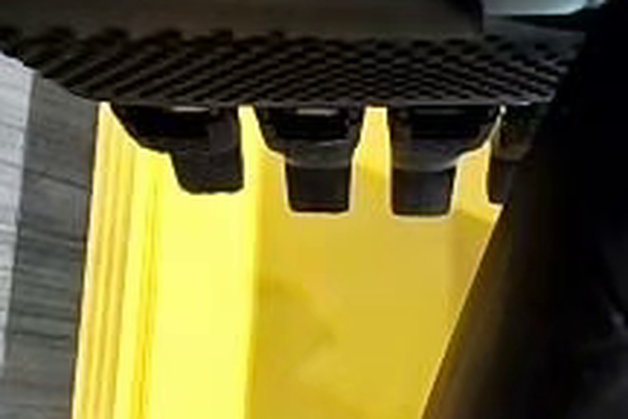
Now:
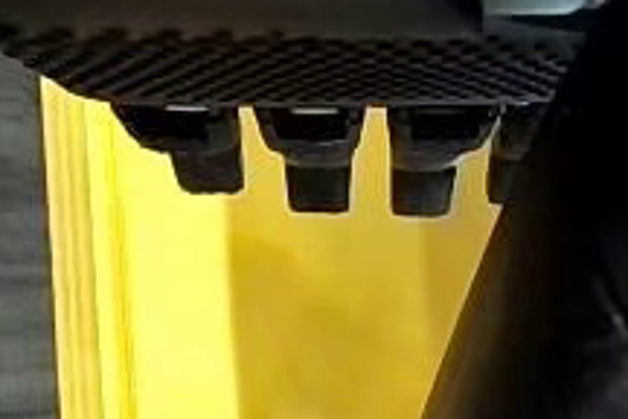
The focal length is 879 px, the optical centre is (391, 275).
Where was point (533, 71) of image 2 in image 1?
on the gripper
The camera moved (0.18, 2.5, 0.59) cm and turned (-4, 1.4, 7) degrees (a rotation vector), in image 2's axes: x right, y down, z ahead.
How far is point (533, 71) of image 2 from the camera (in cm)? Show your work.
Match in image 1: it moves with the camera, so can't triangulate
Depth by eye ~ 8.5 cm
